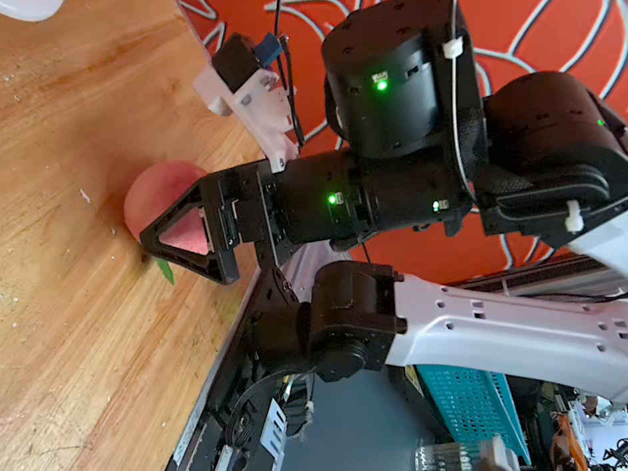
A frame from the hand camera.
What's the camera-distance offset of the surface at column 502, row 76 beyond the peach near column 161, row 189? Answer: 28.4 cm
Please give distance of the surface at column 27, row 449 from the peach near column 161, row 189. Answer: 18.4 cm
In this picture, how far from the camera is the surface at column 489, row 173? Answer: 26.5 cm
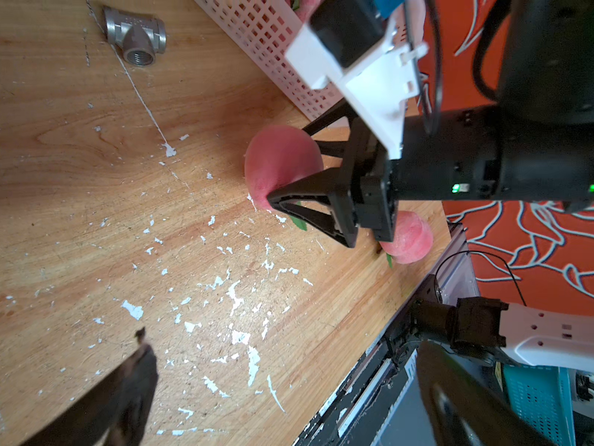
Please give distance of the surface at column 56, row 221 from the pink peach near column 277, row 162. Answer: 18.0 cm
In this picture, how far from the camera is the pink peach near column 277, row 162? Answer: 22.3 cm
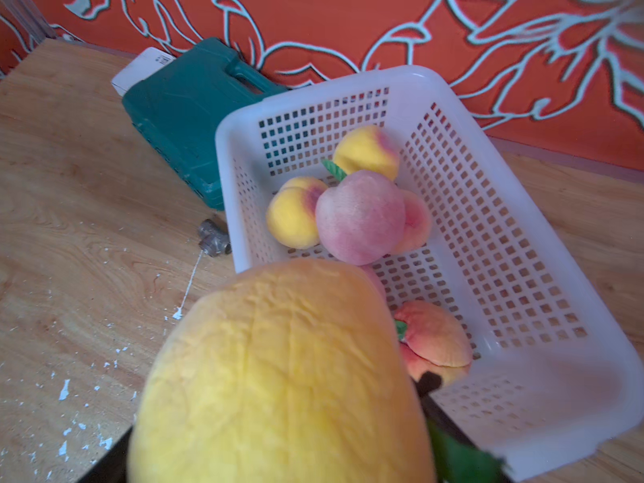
Please give distance of the basket near column 408, row 75 from the surface at column 133, row 410. Answer: 47.2 cm
In this picture, how far from the camera is the surface at column 523, row 286? Answer: 27.5 cm
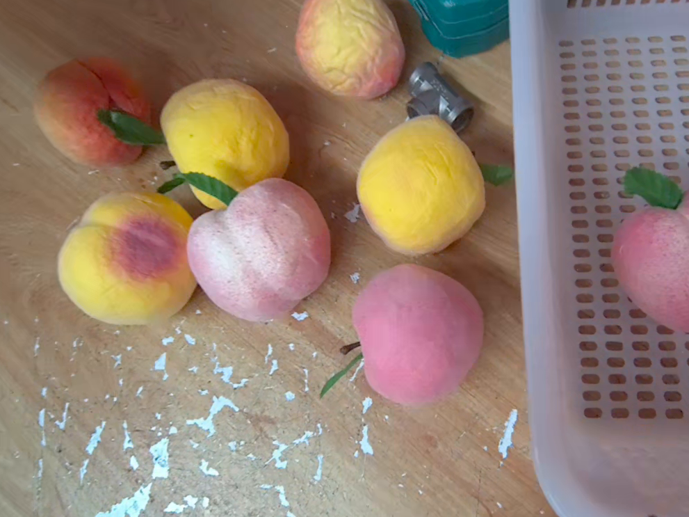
Please give distance of the surface at column 188, row 419 from the surface at column 469, row 42. Answer: 31.5 cm
In this picture, how far from the camera is the surface at column 300, row 360? Answer: 31.9 cm
